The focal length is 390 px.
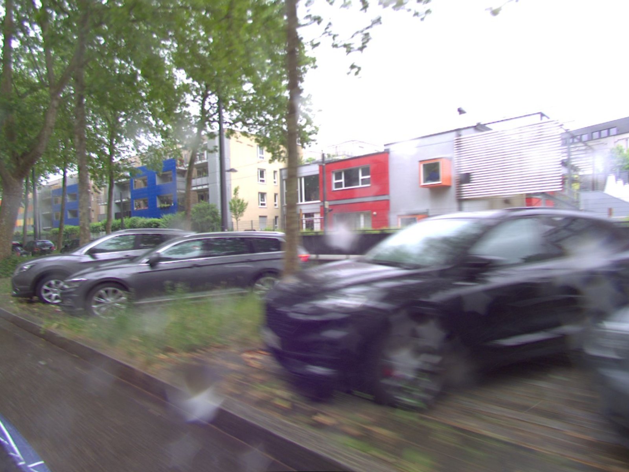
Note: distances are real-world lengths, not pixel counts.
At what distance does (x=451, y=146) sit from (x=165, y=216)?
1181 inches

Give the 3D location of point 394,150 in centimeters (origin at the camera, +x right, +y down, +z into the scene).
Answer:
(595, -621, 2940)

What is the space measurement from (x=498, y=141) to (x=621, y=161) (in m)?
33.7

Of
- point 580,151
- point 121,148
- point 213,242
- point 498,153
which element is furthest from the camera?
point 580,151

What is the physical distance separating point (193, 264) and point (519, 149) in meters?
22.2

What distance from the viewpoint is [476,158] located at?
24890 mm

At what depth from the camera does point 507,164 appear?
23.7m

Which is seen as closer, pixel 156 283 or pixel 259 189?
pixel 156 283

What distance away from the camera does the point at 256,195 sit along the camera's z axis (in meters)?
46.3

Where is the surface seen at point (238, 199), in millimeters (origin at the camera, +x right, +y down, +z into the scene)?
(-7507, -3458, 38415)

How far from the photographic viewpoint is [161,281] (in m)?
6.90

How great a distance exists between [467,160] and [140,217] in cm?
3972

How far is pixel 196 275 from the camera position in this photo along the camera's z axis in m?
7.04

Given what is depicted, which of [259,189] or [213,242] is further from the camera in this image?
[259,189]

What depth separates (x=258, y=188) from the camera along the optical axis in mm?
46546

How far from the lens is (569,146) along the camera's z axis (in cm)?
2730

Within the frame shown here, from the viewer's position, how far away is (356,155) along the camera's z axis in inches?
2437

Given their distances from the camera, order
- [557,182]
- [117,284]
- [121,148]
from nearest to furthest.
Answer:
1. [117,284]
2. [557,182]
3. [121,148]

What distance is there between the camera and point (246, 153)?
4511cm

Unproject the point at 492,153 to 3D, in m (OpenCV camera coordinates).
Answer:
(10.99, -4.97, 24.22)

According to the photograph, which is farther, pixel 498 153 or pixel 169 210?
pixel 169 210

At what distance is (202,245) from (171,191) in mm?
42868

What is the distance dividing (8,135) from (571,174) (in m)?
32.8
